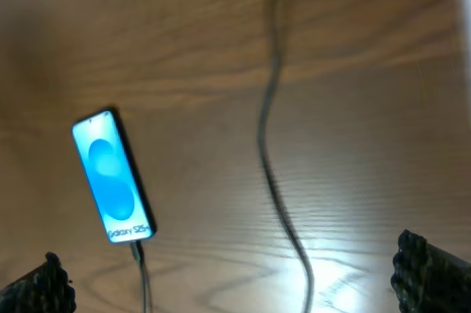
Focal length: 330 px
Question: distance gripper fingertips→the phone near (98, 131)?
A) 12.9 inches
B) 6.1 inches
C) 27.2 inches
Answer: A) 12.9 inches

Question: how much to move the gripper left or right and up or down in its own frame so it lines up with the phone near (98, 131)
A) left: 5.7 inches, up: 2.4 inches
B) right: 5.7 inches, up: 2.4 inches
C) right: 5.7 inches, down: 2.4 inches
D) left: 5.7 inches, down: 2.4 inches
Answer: D) left: 5.7 inches, down: 2.4 inches

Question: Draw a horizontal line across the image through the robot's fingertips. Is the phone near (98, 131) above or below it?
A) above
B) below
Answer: A) above

